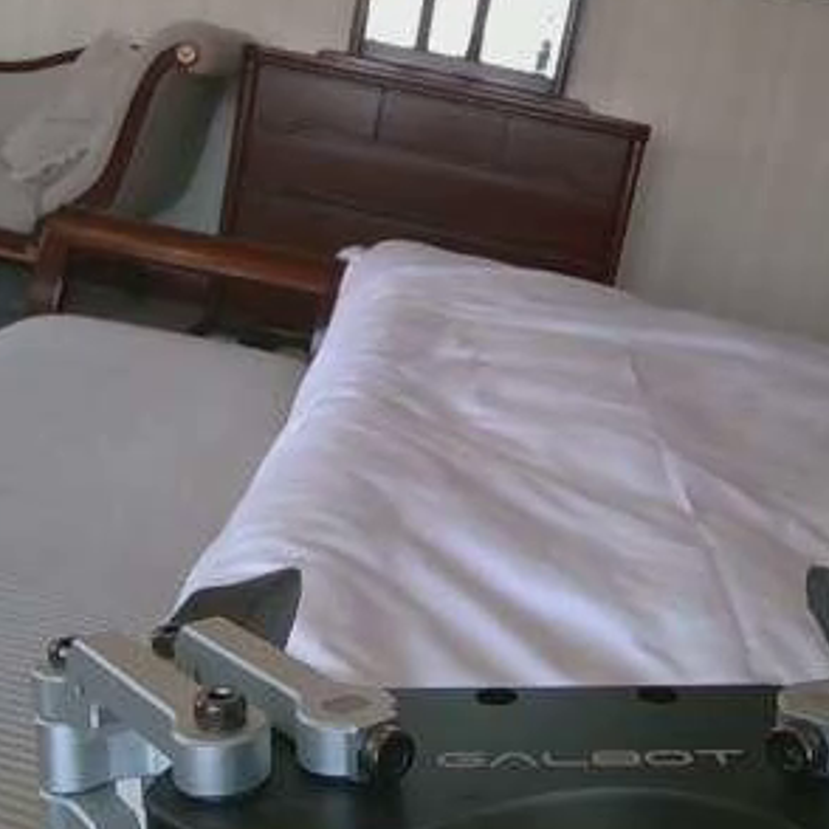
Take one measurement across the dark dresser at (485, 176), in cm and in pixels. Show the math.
Physical span ≈ 111.6 cm
Opposite edges: (236, 139), (629, 198)
Apparent span = sqrt((629 - 236)^2 + (198 - 139)^2) = 397 px
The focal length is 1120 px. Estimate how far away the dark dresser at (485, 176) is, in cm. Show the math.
Depth = focal length * physical span / apparent span = 1120 * 111.6 / 397 = 314.8 cm
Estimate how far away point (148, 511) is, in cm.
103.5
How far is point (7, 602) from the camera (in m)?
0.835
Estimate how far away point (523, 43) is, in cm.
349.6
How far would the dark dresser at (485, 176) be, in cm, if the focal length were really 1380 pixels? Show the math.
Depth = focal length * physical span / apparent span = 1380 * 111.6 / 397 = 387.9 cm
